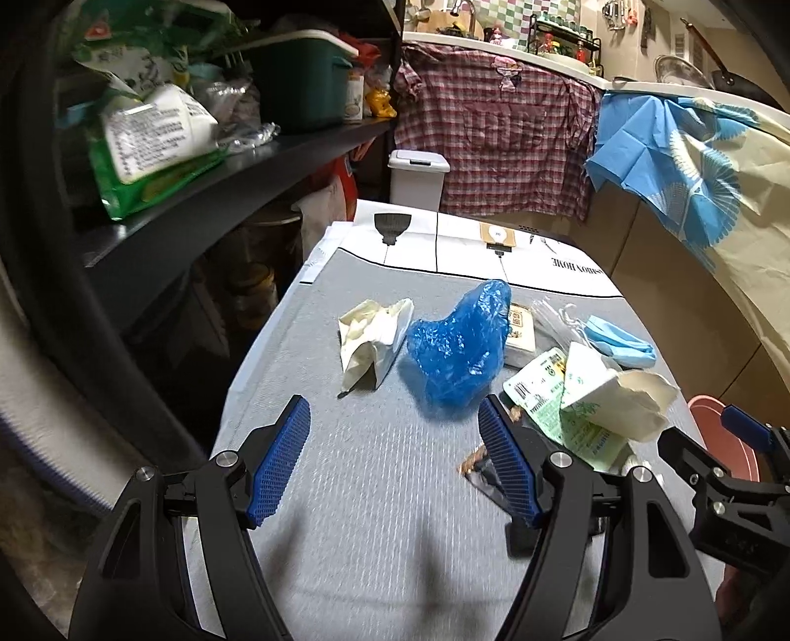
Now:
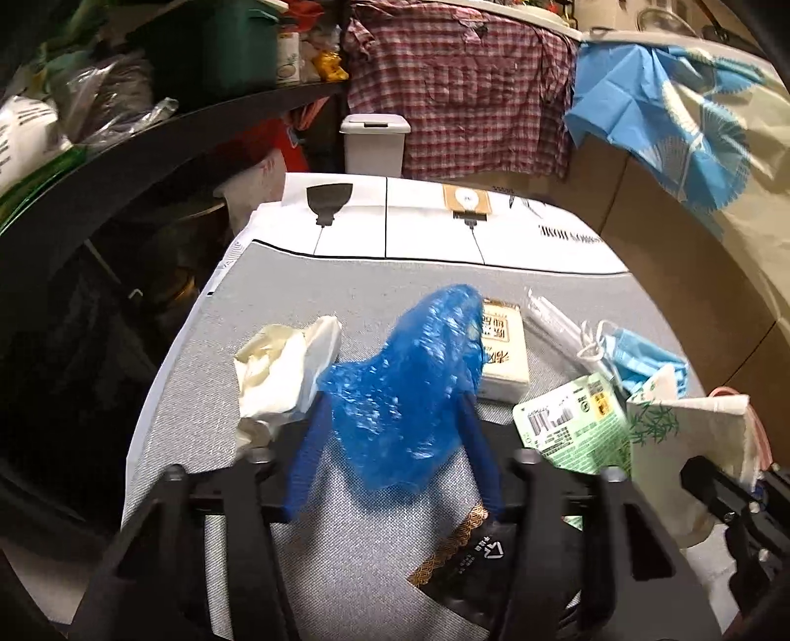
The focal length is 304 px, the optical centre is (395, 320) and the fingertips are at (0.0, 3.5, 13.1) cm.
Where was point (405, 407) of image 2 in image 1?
[466, 342]
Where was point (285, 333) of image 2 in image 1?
[375, 307]
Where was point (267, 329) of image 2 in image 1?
[366, 302]
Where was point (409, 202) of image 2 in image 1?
[453, 233]
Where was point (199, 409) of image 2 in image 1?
[310, 350]
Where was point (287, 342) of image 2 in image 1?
[376, 314]
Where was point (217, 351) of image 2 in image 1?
[320, 317]
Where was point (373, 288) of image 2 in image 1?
[429, 291]
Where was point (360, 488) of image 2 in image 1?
[425, 405]
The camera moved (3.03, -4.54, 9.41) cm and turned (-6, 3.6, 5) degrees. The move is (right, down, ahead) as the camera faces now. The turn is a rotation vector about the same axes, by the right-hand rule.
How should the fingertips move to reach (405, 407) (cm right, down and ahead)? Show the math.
Match in image 1: (466, 342)
Lens distortion: small
Without the rotation = (466, 342) rotated by (6, -3.6, -5) degrees = (446, 305)
Disparity in y = 305 - 407 = -102 px
Pixels from centre = 305 - 320 = -15 px
Depth = (focal length · move down - pixels from centre · move ahead) / disparity = (304 · (-4.54) - (-15) · 9.41) / (-102) = (-1380.16 - (-141.15)) / (-102) = -1239.01 / (-102) = 12.1 cm
Right of the camera = (x - centre x) · depth / focal length = (405 - 395) · 12.1 / 304 = 0.4 cm
Down from the camera = (y - centre y) · depth / focal length = (407 - 320) · 12.1 / 304 = 3.5 cm
Offset = (right, down, depth) - fingertips = (0.4, 3.5, 12.1) - (0.0, 3.5, 13.1) = (0.4, 0.0, -1.0) cm
Is that point where the fingertips would close? yes
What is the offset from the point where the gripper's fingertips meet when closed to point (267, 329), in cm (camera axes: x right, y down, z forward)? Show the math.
Match in image 1: (366, 302)
Lens distortion: too large to triangulate
Estimated depth ≈ 16.5 cm
Right of the camera ≈ -7.4 cm
Down from the camera ≈ 0.5 cm
Offset = (right, down, depth) - fingertips = (-7.4, 0.5, 16.5) - (0.0, 3.5, 13.1) = (-7.4, -3.0, 3.4) cm
Is that point where the fingertips would close? no
